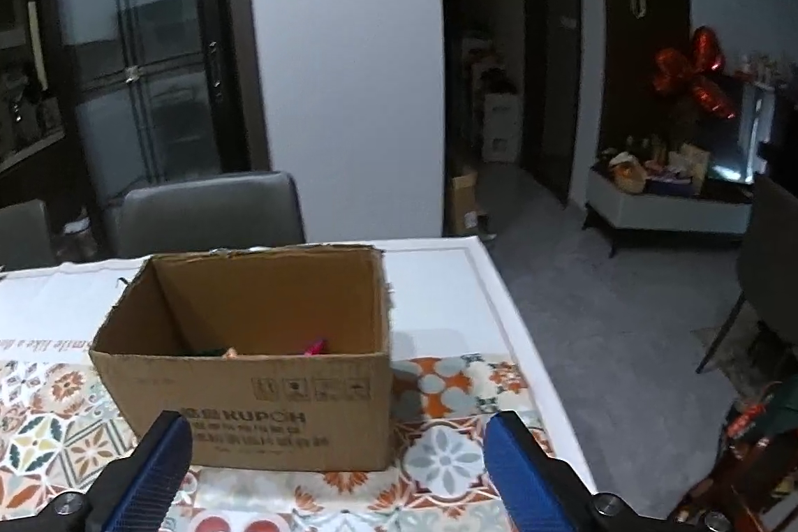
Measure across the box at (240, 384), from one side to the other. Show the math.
True span ~ 20.2 cm
Edges: (238, 251), (242, 467)
Span in pixels = sqrt((242 - 238)**2 + (467 - 251)**2) = 216 px
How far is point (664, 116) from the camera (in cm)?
183.1
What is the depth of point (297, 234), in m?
0.763
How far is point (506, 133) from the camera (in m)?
3.214
